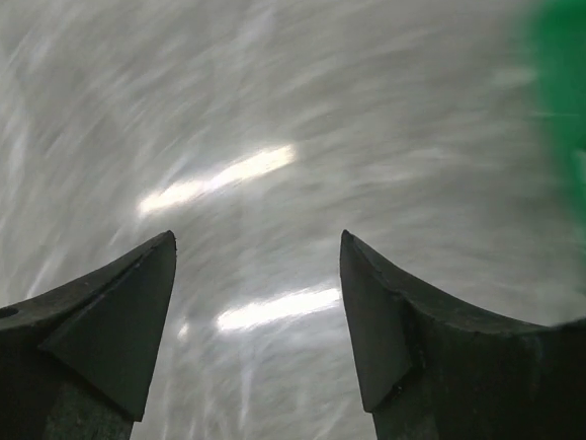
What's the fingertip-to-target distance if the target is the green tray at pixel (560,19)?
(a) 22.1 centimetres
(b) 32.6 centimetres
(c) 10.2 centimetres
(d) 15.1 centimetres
(a) 22.1 centimetres
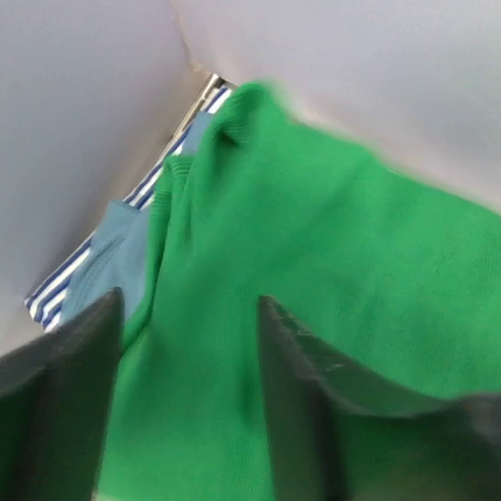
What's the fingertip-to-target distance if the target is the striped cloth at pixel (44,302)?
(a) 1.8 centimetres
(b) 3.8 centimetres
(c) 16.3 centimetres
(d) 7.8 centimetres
(c) 16.3 centimetres
